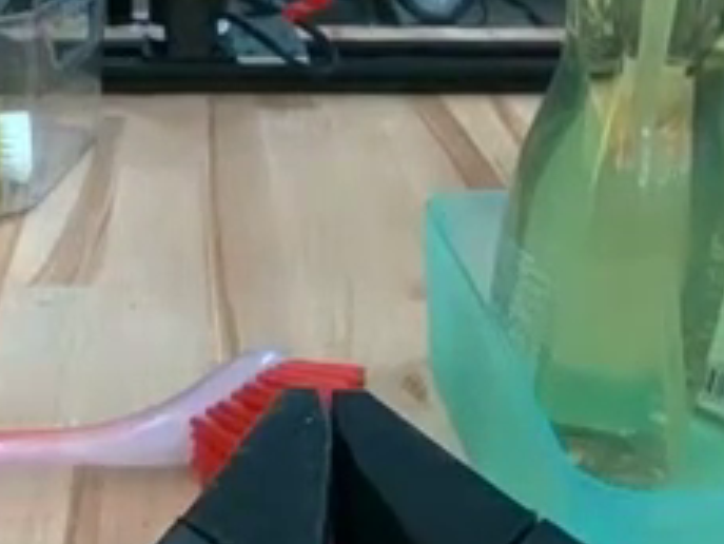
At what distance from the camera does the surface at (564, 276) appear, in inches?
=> 12.7 in
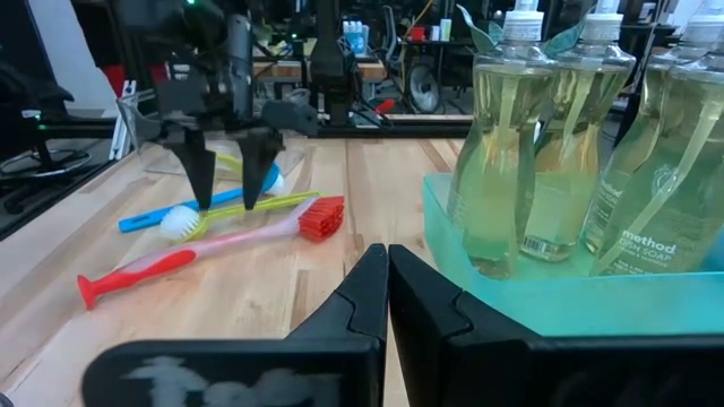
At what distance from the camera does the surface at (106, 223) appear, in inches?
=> 16.7 in
